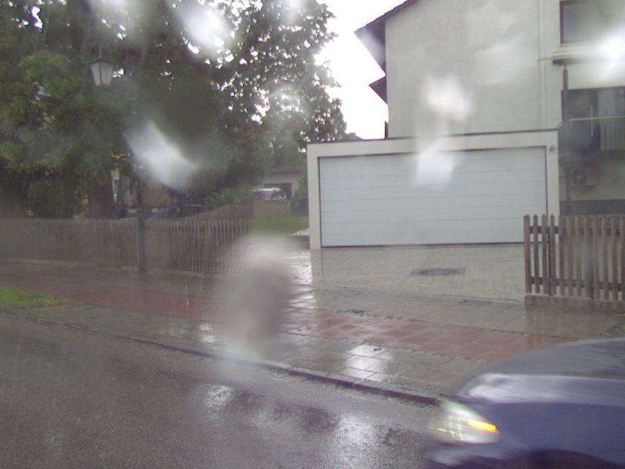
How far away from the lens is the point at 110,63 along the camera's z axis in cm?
1340

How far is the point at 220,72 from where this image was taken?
20.1 meters

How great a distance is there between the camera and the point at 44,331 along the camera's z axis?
30.0 ft

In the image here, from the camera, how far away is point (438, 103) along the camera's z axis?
2209 centimetres

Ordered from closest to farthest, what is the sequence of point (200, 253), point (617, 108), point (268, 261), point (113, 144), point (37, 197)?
point (200, 253) < point (268, 261) < point (113, 144) < point (37, 197) < point (617, 108)

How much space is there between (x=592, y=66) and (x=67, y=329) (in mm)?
17895

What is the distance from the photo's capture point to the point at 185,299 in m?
10.9

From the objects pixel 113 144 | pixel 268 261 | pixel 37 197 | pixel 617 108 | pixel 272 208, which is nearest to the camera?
pixel 268 261

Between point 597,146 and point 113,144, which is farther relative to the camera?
point 597,146

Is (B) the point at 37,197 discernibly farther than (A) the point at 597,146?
No

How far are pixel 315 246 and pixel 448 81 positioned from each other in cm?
833

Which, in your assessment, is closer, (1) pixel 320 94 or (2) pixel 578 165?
(1) pixel 320 94

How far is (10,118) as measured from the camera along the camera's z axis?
16728mm

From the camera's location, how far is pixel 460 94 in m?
21.9

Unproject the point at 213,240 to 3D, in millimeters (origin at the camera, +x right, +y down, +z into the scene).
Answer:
(-1828, 103, 12671)

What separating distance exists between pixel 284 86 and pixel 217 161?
1598 cm

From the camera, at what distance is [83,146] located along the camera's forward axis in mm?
18400

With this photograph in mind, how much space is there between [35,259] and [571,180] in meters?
14.7

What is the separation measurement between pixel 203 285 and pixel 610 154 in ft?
41.9

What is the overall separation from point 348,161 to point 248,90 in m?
4.29

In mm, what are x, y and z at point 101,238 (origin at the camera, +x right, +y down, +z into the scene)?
(-4648, 79, 15243)

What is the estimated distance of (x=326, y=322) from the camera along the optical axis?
8462 millimetres

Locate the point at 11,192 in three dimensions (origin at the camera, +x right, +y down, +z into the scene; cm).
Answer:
(-963, -134, 2210)
